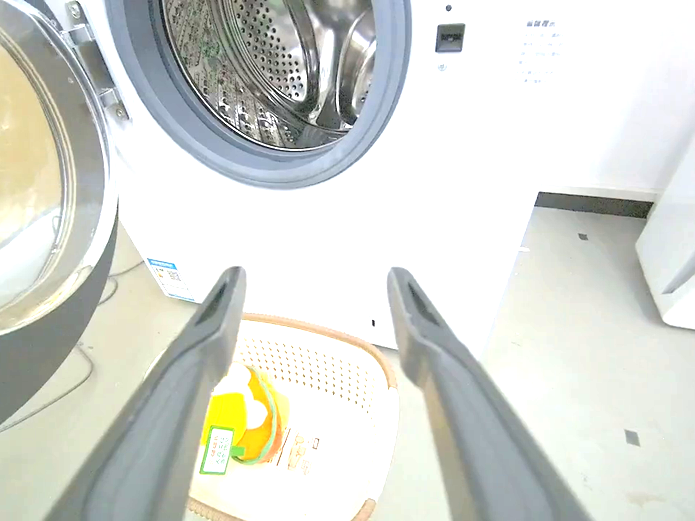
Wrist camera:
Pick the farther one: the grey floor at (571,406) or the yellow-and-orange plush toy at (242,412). The grey floor
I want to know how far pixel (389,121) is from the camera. About 14.5 inches
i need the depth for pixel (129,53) About 15.3 inches
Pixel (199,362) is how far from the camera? About 3.0 inches
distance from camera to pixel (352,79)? About 27.7 inches
